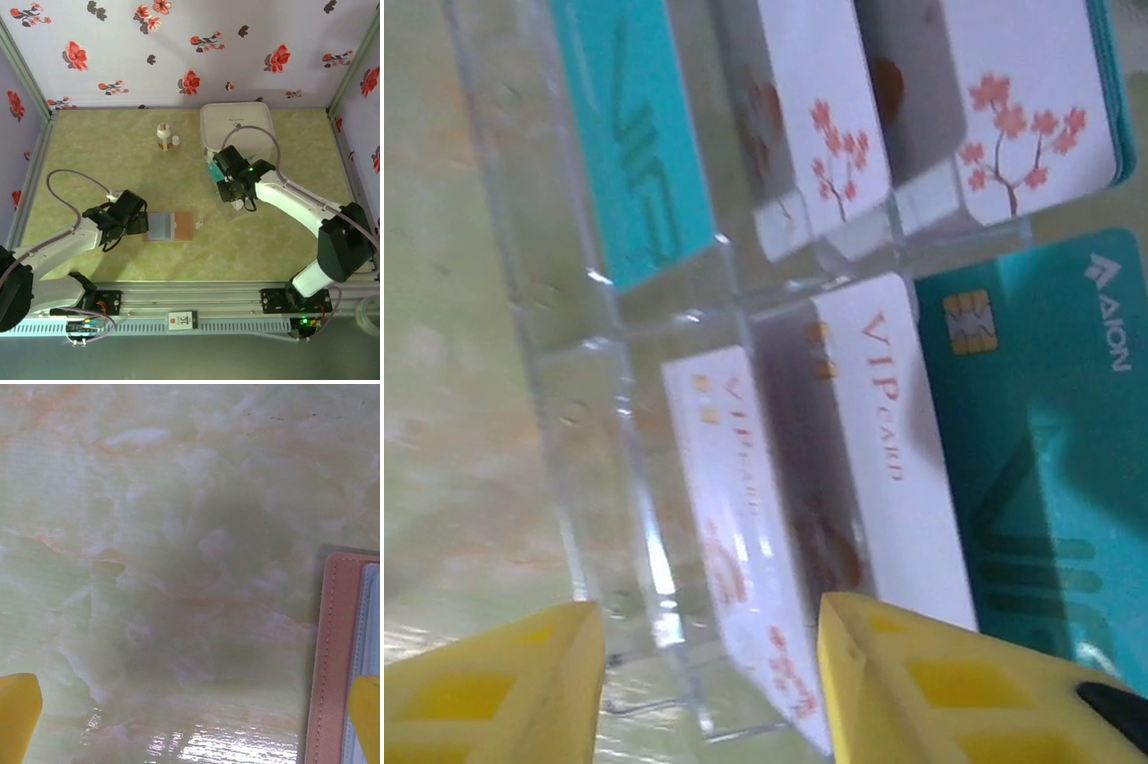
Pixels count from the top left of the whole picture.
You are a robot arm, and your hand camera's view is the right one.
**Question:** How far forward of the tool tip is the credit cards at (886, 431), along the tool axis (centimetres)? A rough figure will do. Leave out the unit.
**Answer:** 3

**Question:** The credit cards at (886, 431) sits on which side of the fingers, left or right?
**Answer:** right

